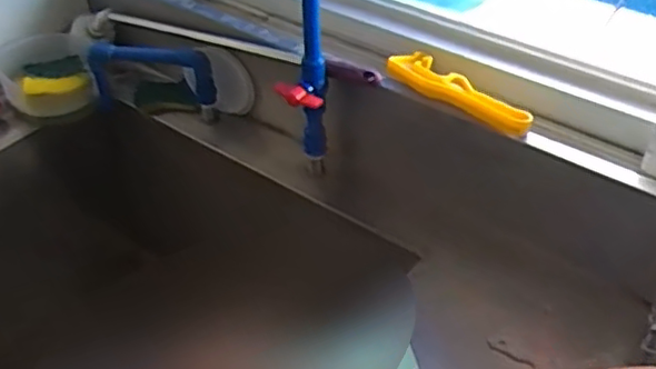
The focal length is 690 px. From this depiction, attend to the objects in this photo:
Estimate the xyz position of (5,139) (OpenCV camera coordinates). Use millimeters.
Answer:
(-459, -64, 977)

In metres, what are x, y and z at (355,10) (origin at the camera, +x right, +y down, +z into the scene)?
(0.035, -0.221, 0.872)

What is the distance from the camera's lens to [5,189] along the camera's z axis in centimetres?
108.1

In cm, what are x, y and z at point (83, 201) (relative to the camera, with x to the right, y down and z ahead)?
(-40.0, 2.8, 112.8)

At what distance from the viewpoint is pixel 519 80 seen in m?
0.829

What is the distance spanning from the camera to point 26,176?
3.518 feet

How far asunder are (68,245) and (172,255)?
177 mm

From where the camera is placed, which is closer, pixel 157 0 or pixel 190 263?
pixel 157 0

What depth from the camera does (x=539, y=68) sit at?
32.29 inches

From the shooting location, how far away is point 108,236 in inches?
47.13

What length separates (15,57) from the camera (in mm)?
1033

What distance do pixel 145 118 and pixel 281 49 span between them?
261 millimetres

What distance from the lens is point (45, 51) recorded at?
40.85 inches

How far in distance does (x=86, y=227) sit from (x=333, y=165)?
0.470 meters

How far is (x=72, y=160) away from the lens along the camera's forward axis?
106.2cm

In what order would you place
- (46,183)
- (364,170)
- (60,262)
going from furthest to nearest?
(60,262)
(46,183)
(364,170)

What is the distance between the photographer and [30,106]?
3.223 ft

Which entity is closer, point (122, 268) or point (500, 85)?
point (500, 85)

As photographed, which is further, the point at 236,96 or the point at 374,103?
the point at 236,96

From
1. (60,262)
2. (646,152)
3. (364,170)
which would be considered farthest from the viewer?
(60,262)

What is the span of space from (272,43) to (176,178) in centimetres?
32.3

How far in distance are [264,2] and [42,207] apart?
1.615ft

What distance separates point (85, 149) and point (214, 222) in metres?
0.251
